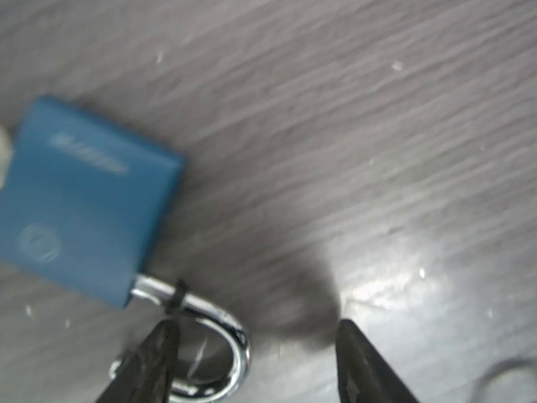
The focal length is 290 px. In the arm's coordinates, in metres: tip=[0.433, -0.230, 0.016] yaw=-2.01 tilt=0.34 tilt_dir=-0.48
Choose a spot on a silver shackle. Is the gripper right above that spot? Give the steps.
Silver shackle: pixel (152, 290)
Going straight down, the gripper lands at: (251, 332)
Gap right in the image ≈ -0.031 m
Gap up in the image ≈ 0.015 m
Image right, in the arm's axes = (cos(yaw), sin(yaw)) = (cos(-2.01), sin(-2.01)) = (-0.425, -0.905)
Image up, in the arm's axes = (-sin(yaw), cos(yaw)) = (0.905, -0.425)
Move = gap right × image right + gap up × image up = -0.031 × (-0.425, -0.905) + 0.015 × (0.905, -0.425) = (0.027, 0.022) m
Goal = tip + move = (0.433, -0.230) + (0.027, 0.022) = (0.460, -0.208) m
Distance to move = √(0.027² + 0.022²) = 0.035 m
Lined up (within 0.02 m)? 0.035 ≥ 0.02, so no
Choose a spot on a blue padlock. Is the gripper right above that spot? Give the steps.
Blue padlock: pixel (91, 181)
Going straight down, the gripper lands at: (251, 332)
Gap right in the image ≈ -0.040 m
Gap up in the image ≈ 0.051 m
Image right, in the arm's axes = (cos(yaw), sin(yaw)) = (cos(-2.01), sin(-2.01)) = (-0.425, -0.905)
Image up, in the arm's axes = (-sin(yaw), cos(yaw)) = (0.905, -0.425)
Move = gap right × image right + gap up × image up = -0.040 × (-0.425, -0.905) + 0.051 × (0.905, -0.425) = (0.063, 0.015) m
Goal = tip + move = (0.433, -0.230) + (0.063, 0.015) = (0.496, -0.215) m
Distance to move = √(0.063² + 0.015²) = 0.065 m
Lined up (within 0.02 m)? 0.065 ≥ 0.02, so no
